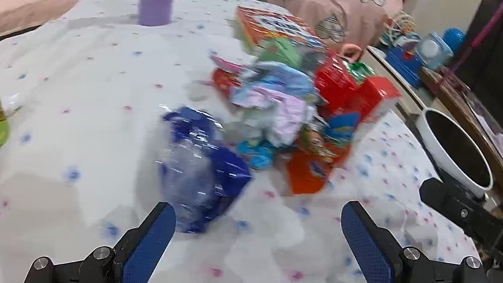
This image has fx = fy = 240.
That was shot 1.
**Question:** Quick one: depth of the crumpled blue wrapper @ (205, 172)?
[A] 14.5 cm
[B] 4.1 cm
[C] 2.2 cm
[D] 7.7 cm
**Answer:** A

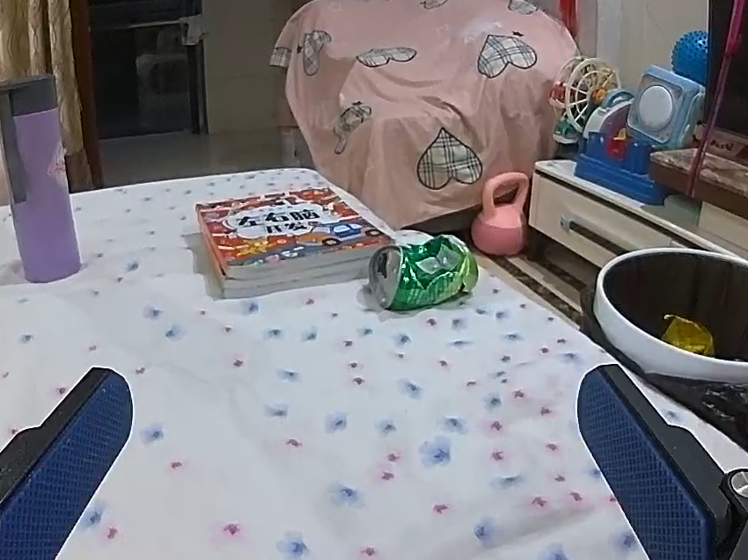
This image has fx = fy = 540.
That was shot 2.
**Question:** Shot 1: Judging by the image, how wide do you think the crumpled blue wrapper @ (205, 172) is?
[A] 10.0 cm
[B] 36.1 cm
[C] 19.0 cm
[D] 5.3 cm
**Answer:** D

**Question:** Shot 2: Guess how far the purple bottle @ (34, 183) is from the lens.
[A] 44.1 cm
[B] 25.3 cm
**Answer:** A

